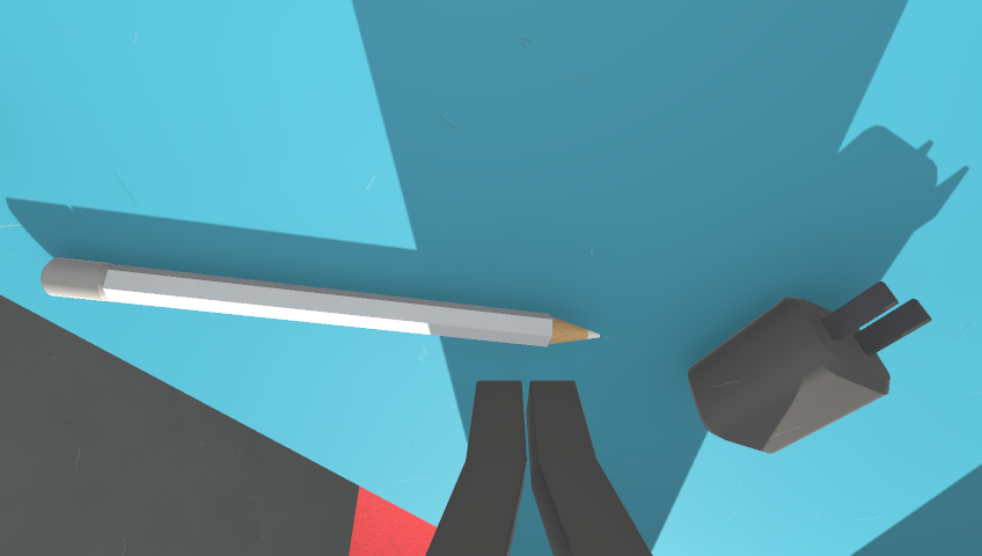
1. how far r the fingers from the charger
6.6 cm
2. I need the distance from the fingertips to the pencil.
5.6 cm
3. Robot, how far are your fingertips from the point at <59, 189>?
10.6 cm
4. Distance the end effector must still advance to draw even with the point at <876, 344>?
1.6 cm
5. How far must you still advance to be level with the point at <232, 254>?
2.9 cm
